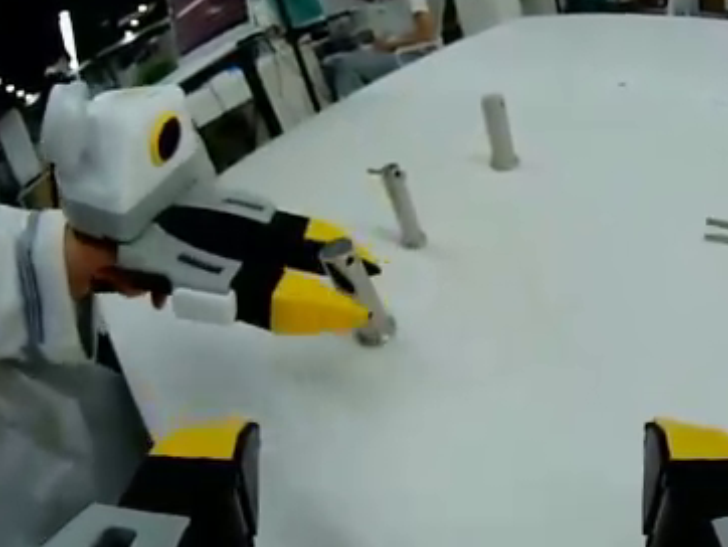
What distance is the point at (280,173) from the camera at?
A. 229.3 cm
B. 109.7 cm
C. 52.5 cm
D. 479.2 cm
C
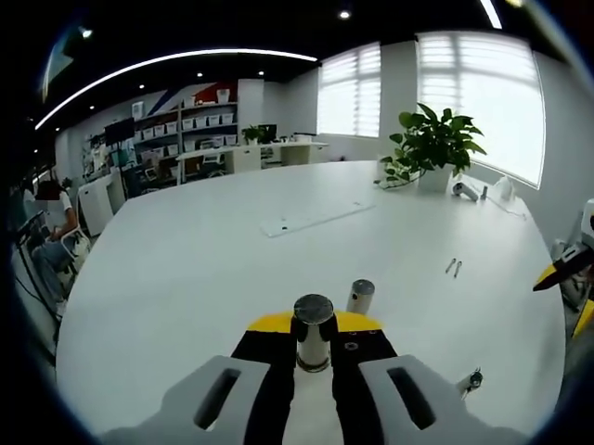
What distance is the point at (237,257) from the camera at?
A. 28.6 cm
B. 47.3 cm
A
